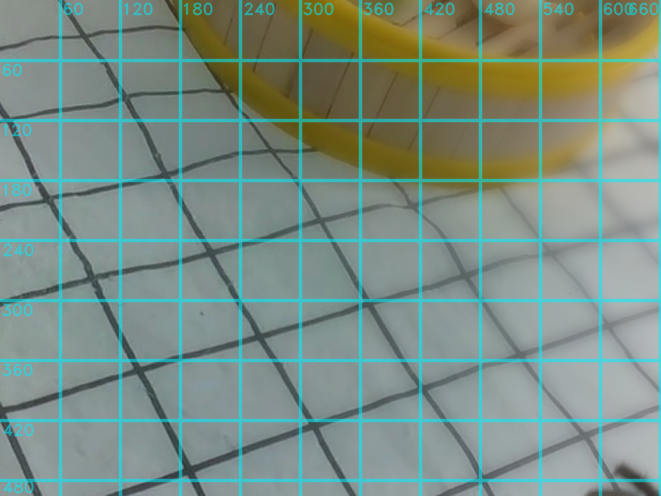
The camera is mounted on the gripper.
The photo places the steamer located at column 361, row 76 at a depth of 46.4 centimetres.
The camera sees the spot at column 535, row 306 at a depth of 49.2 centimetres.
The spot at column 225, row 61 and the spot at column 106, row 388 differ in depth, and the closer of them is the spot at column 106, row 388.
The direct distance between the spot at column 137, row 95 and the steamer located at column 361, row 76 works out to 9.7 centimetres.
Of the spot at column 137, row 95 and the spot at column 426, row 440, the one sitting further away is the spot at column 137, row 95.
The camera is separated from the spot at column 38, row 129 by 45.9 centimetres.
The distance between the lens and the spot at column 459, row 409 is 43.8 centimetres.
